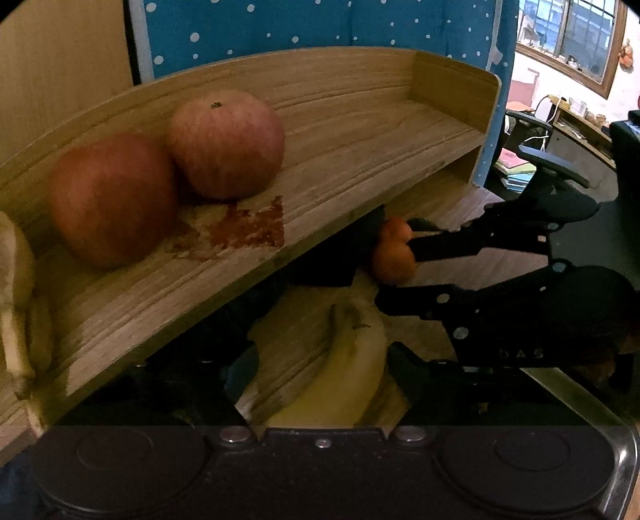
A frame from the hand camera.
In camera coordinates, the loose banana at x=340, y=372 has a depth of 13.9 cm.
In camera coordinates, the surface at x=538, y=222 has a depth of 14.0 cm.
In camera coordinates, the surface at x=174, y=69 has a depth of 14.5 cm.
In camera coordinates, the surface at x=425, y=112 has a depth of 27.4 cm.
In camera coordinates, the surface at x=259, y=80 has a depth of 17.5 cm.
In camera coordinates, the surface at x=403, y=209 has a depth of 26.6 cm.
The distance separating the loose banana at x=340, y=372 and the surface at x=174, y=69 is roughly 21.2 cm.
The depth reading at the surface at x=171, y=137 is 12.0 cm.
